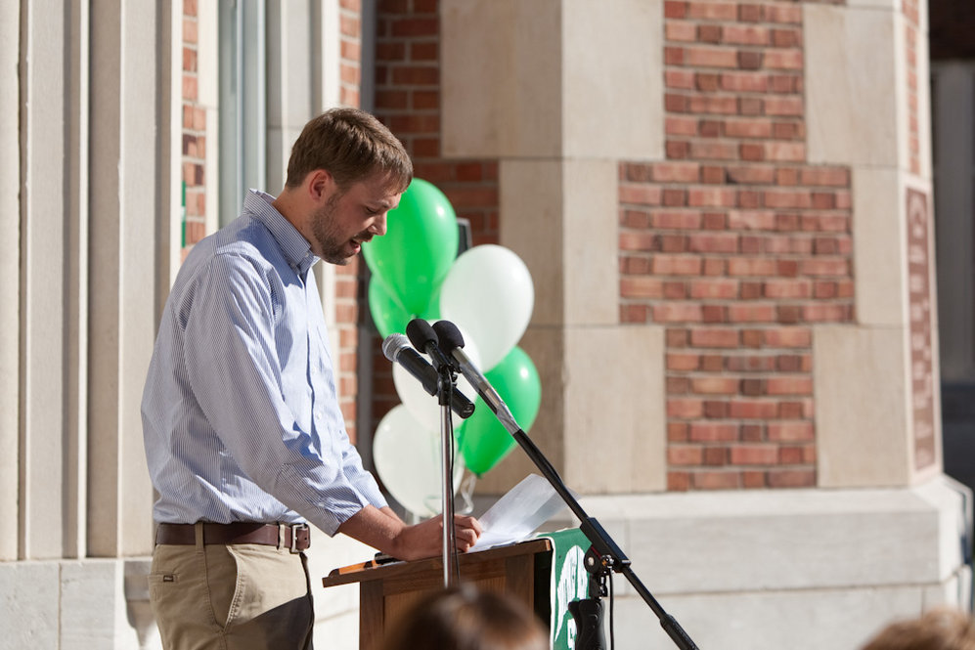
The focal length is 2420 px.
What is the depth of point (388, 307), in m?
8.87
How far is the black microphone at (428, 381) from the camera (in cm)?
472.3
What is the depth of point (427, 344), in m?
4.77
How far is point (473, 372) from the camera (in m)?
4.75
